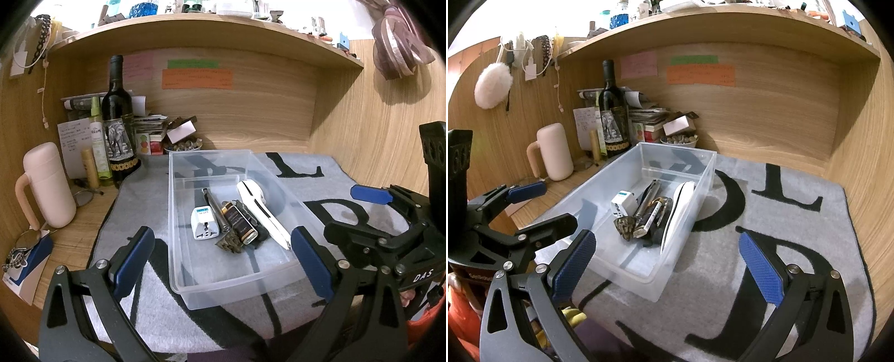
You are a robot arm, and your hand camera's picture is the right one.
- depth from camera for the spot at <799, 119>
A rough figure will do.
- 0.34 metres.
- Which of the spot at <666, 139> and the white travel adapter near <623, 204> is the camera farther from?
- The spot at <666, 139>.
- How much is the distance from the white travel adapter near <623, 204> to the spot at <799, 119>? A rough figure will do.
- 0.48 metres.
- Between the spot at <655, 261> and the spot at <710, 219>, what's closest to the camera?
- The spot at <655, 261>.
- How far does the spot at <597, 161> lie from the point of view of this shot? A rough figure will do.
- 0.51 metres.
